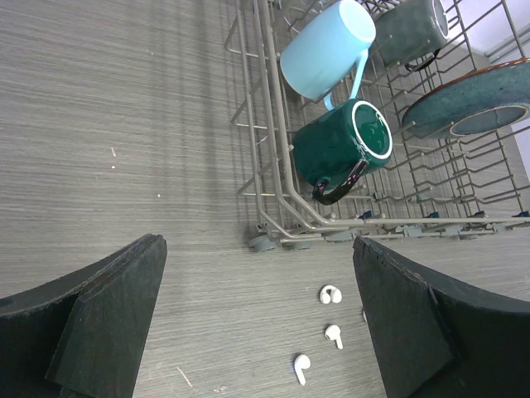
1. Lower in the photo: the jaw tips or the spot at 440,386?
the spot at 440,386
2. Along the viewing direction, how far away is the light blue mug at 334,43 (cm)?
36.9
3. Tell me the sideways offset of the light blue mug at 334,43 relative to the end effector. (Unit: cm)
8.4 to the right
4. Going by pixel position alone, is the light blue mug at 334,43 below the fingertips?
no
